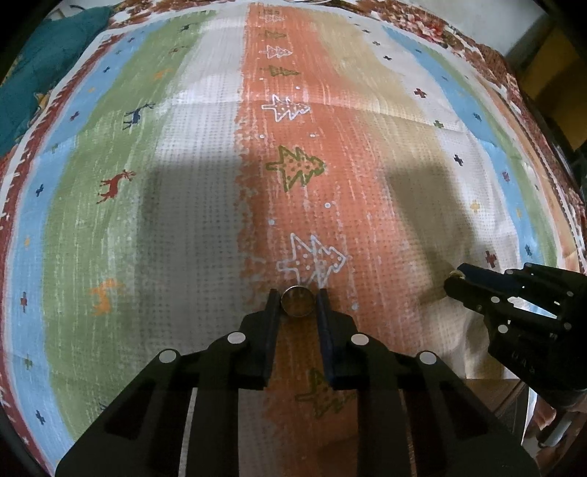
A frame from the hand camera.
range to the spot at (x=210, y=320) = 4.5 inches
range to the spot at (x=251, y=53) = 7.9 inches
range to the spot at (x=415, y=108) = 8.4 inches
